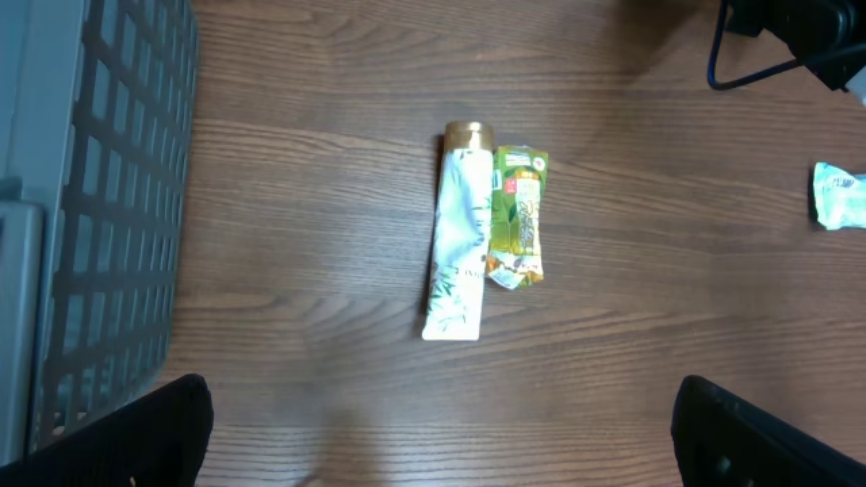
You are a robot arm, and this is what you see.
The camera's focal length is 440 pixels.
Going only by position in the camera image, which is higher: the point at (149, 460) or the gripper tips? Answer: the gripper tips
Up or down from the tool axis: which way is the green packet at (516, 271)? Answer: down
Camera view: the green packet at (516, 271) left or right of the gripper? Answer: right
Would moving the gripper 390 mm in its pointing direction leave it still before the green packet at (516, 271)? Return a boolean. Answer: false
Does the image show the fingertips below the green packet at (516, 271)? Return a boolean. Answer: true
